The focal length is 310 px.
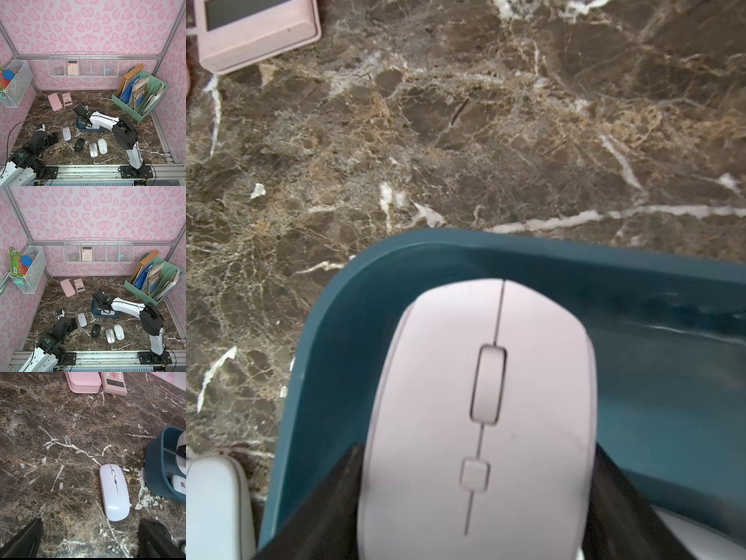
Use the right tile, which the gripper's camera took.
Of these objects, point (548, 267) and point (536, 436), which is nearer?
point (536, 436)

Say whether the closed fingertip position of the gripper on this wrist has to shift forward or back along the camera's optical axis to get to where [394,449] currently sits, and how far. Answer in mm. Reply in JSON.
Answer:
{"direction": "back", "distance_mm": 20}

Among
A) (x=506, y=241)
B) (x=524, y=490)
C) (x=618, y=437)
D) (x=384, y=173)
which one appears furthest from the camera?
(x=384, y=173)

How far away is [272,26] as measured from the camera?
19.3 cm

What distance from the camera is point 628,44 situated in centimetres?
17.2

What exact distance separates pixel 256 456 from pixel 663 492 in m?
0.216

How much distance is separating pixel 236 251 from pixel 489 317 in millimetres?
192

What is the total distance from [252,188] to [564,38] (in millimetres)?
207

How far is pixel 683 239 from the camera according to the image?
0.514 feet

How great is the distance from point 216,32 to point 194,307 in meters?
0.162

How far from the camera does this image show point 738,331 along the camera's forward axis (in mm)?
145

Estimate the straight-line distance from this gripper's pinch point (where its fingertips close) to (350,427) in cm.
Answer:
6.7

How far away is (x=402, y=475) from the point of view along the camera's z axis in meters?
0.073

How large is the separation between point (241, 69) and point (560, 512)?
28.7 cm

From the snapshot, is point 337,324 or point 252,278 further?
point 252,278

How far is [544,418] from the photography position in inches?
2.93

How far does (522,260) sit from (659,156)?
4.35 inches

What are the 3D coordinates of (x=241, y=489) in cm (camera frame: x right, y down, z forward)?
(-11.9, 10.4, 16.6)

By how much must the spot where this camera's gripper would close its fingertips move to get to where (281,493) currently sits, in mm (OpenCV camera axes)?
(-64, 17, 11)

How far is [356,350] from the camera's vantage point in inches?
5.22

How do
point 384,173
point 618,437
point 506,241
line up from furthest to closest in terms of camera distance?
point 384,173, point 618,437, point 506,241

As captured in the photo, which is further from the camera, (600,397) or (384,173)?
(384,173)

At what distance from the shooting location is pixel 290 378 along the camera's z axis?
11.0 centimetres

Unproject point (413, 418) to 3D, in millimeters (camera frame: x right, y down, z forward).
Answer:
(-13, 31, 75)

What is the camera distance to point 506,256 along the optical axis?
0.358ft

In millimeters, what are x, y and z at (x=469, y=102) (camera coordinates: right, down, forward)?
(2, -96, 183)

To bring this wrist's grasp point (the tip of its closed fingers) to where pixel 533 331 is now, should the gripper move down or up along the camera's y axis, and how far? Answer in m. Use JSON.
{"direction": "up", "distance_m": 0.039}
